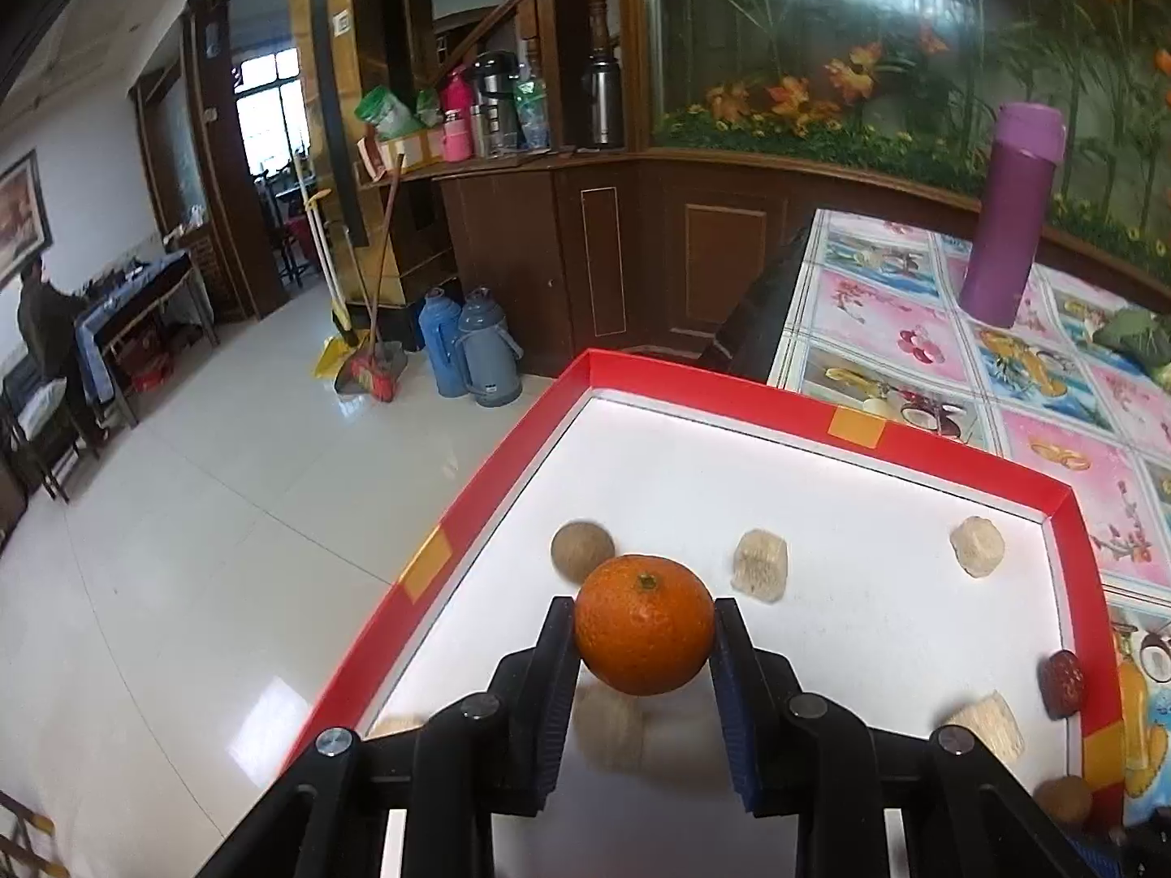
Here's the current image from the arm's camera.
Please work out how wide the orange @ [644, 624] is. I need it in cm.
3.1 centimeters
Depth of the orange @ [644, 624] from the viewer (cm)?
10.0 centimeters
